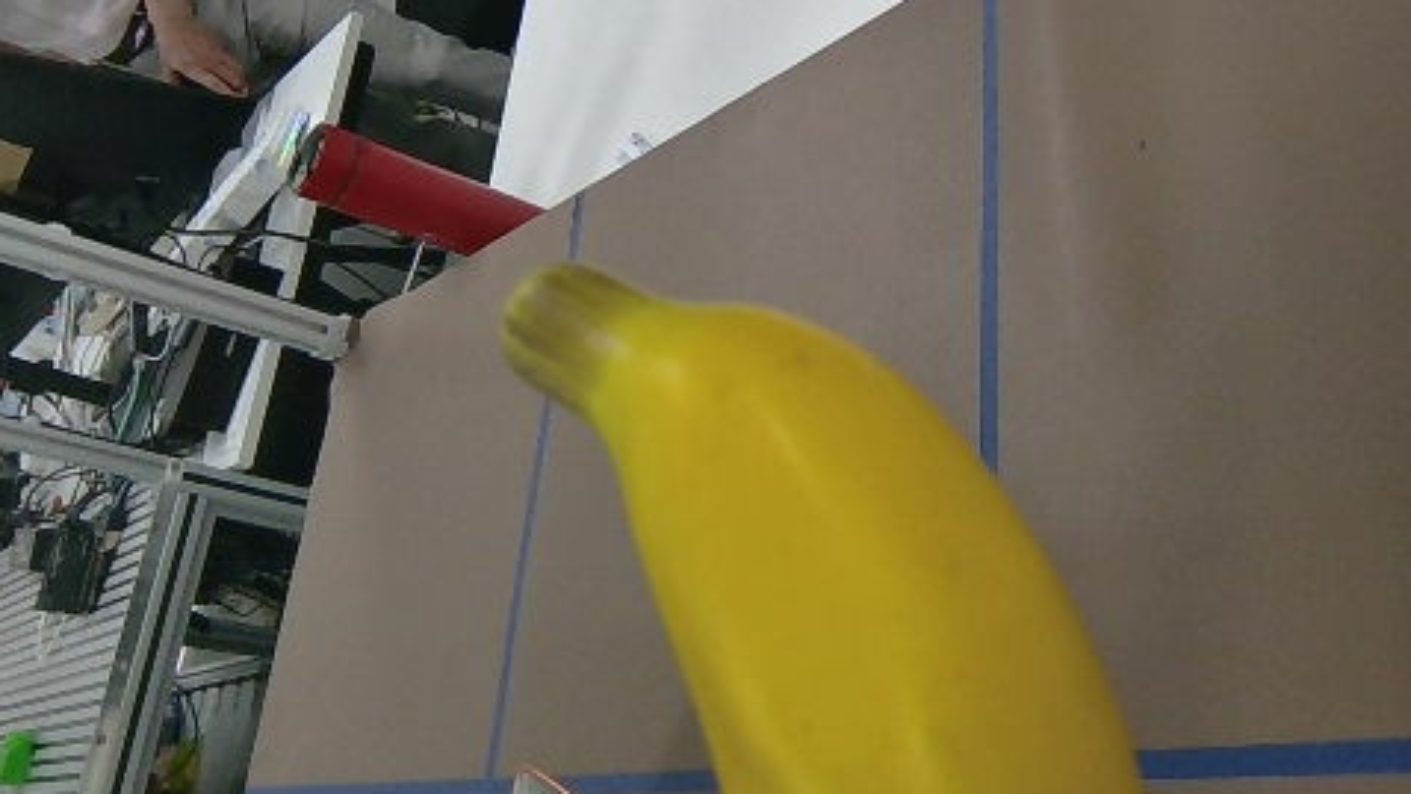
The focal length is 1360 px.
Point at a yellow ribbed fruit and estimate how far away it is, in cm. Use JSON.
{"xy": [913, 724], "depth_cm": 12.1}
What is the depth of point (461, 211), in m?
1.155
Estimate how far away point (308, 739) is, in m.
1.027
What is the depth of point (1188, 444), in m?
0.514
